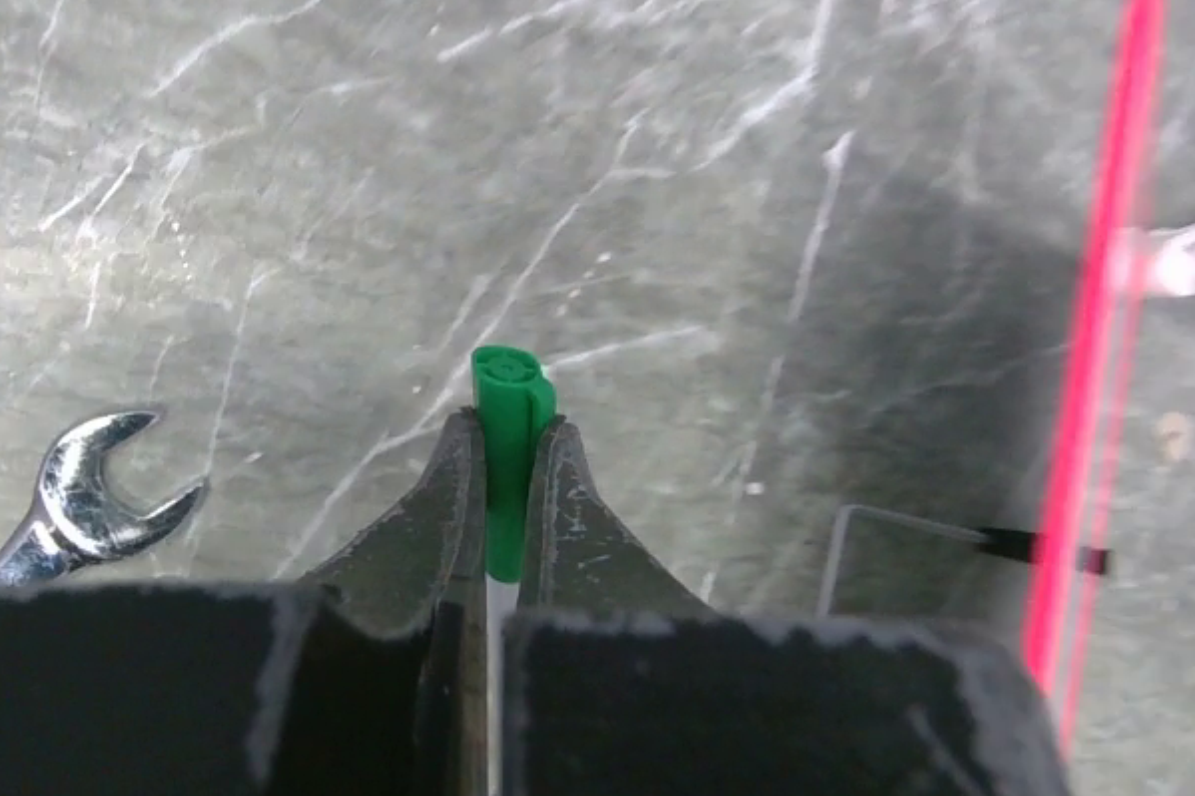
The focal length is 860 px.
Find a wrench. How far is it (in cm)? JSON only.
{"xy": [80, 529], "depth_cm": 27.3}
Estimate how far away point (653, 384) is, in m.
0.369
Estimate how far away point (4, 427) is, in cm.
27.0
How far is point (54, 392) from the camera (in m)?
0.275
